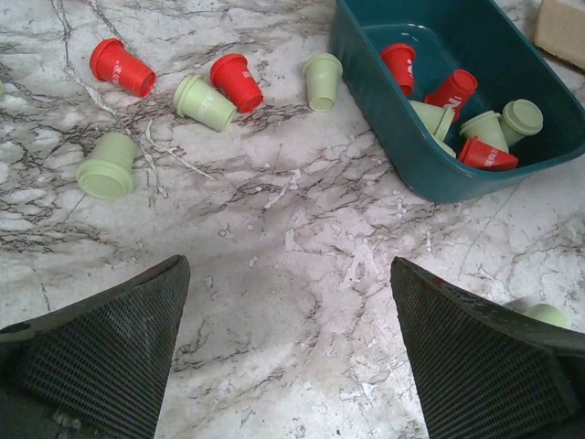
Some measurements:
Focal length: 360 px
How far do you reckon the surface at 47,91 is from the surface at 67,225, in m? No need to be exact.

~0.13 m

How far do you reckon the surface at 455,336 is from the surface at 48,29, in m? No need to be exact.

~0.40 m

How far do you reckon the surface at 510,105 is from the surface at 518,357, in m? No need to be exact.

~0.33 m

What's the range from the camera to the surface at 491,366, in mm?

~71 mm

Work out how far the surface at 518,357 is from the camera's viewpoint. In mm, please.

~62 mm

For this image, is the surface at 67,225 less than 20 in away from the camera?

Yes

